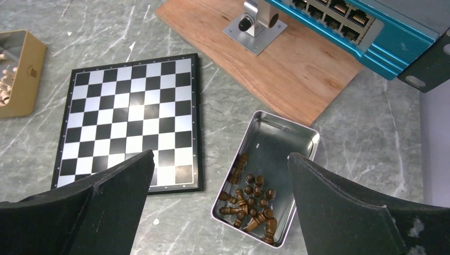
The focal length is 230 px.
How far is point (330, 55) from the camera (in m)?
0.454
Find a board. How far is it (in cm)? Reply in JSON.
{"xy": [133, 103], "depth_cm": 46.0}
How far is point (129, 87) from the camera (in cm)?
47.3
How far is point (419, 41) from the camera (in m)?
0.123
